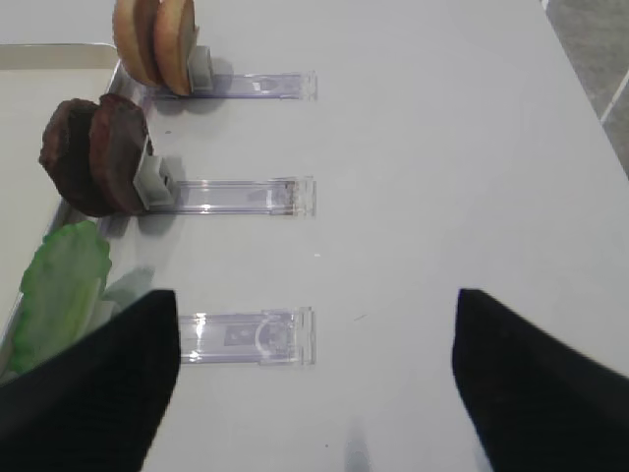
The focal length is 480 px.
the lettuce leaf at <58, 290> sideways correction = Left by 5.7 in.
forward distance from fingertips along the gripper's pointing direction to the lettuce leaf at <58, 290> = 5.3 in.
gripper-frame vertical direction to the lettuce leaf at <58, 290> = Down.
